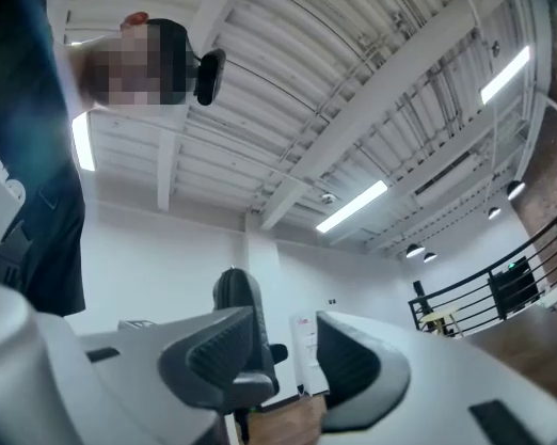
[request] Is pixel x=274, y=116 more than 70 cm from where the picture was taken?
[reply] Yep.
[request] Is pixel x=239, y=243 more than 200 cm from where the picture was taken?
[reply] Yep.
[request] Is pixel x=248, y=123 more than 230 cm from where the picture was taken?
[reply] Nope.
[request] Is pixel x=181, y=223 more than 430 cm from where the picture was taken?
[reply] Nope.
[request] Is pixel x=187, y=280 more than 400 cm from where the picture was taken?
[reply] Nope.
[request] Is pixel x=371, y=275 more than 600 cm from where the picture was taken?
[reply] Nope.
